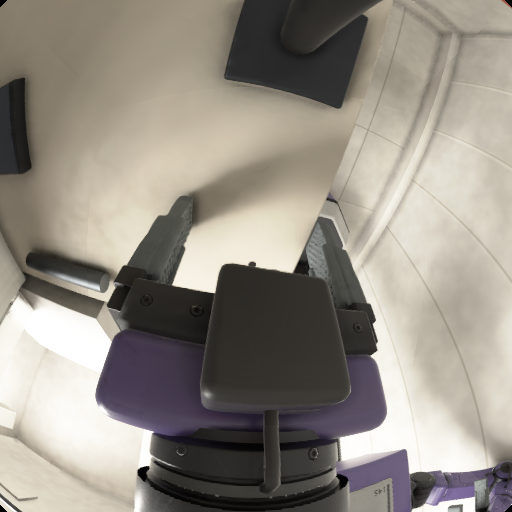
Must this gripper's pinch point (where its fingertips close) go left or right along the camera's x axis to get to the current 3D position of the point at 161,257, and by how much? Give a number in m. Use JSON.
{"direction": "left", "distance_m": 0.043}

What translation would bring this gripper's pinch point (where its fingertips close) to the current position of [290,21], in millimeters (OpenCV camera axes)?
(13, -53, -117)

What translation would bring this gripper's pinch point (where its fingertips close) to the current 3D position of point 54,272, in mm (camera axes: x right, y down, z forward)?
(-233, 43, 16)

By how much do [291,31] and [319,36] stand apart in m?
0.01

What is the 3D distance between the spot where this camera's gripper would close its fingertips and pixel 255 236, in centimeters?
1.2

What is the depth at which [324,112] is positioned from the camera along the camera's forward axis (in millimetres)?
103

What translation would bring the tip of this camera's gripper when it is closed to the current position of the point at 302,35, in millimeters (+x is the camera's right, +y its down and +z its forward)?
(18, -51, -112)

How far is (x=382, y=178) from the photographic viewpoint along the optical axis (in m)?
0.95

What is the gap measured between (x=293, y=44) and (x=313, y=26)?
1.16 inches

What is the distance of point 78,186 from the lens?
130 mm

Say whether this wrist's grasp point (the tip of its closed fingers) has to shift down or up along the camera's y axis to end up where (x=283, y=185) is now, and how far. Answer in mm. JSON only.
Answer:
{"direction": "up", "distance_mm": 23}

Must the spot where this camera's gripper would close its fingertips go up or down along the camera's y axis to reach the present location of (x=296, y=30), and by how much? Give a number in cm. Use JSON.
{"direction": "up", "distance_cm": 5.1}

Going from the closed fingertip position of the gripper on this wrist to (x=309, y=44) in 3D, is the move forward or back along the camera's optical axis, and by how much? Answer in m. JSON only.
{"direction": "back", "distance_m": 0.105}

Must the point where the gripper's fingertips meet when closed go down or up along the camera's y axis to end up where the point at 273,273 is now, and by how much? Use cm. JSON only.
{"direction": "down", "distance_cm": 2.8}

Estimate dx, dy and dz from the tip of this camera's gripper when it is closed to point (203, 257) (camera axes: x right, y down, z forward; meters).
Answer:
(-0.043, 0.025, 0.023)

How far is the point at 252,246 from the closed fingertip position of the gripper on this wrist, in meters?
0.02

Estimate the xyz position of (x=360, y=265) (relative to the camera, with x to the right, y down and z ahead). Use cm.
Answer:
(65.1, 5.9, 123.2)

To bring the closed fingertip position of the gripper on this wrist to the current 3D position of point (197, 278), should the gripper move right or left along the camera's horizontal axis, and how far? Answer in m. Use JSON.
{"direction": "left", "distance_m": 0.053}

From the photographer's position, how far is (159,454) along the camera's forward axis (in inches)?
1.39
